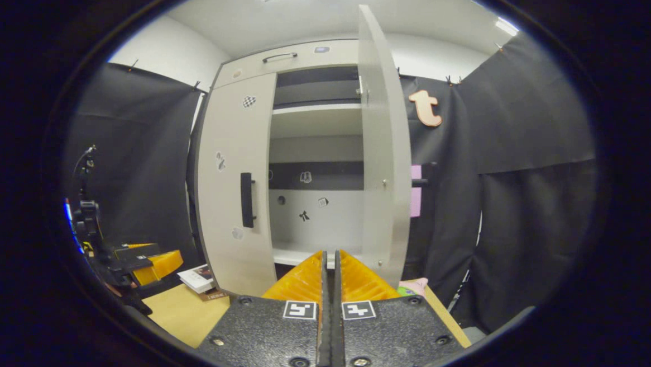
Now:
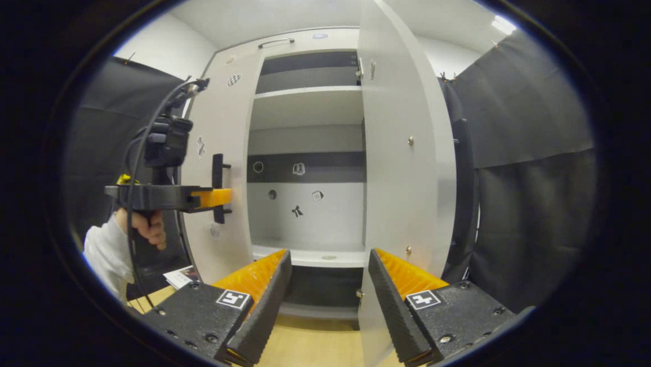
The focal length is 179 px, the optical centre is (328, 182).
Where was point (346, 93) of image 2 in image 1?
[346, 110]
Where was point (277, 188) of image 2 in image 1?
[286, 195]
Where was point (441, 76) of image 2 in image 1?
[447, 80]
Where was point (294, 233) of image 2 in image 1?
[302, 236]
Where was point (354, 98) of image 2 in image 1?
[355, 114]
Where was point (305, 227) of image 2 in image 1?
[312, 231]
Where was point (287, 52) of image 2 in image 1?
[291, 67]
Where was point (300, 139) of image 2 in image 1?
[306, 148]
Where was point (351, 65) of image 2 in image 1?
[354, 79]
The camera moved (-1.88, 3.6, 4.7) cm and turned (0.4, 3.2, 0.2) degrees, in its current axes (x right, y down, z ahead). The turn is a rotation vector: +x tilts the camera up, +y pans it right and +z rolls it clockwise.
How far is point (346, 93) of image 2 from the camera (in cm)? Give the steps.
In image 1: (346, 110)
Lens distortion: too large to triangulate
Depth by eye ≈ 37.2 cm
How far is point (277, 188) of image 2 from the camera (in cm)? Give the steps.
In image 1: (286, 195)
Lens distortion: small
Corrected for the turn = (286, 195) rotated by (-0.4, -3.2, -0.2) degrees = (275, 197)
Disparity in y = 197 - 188 = 9 px, too small to triangulate
Depth by eye ≈ 63.6 cm
